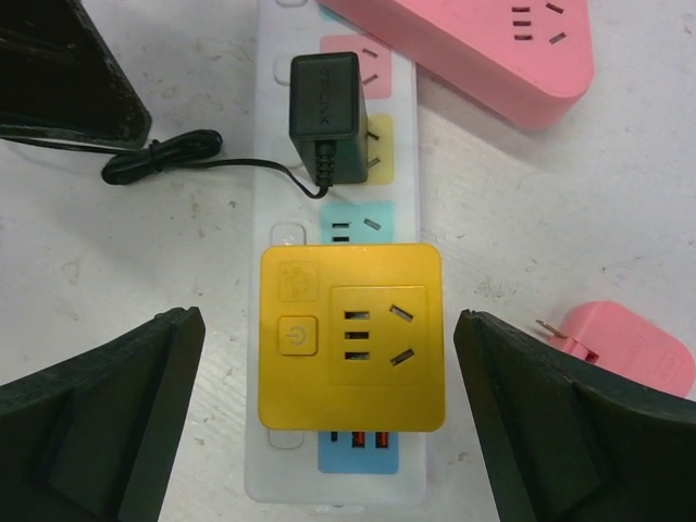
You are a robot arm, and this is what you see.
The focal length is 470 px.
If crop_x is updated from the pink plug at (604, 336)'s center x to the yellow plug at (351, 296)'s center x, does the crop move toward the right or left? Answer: left
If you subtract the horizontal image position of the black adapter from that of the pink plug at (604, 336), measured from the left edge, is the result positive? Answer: yes
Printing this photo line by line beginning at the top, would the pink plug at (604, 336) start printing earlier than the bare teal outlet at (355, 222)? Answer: no
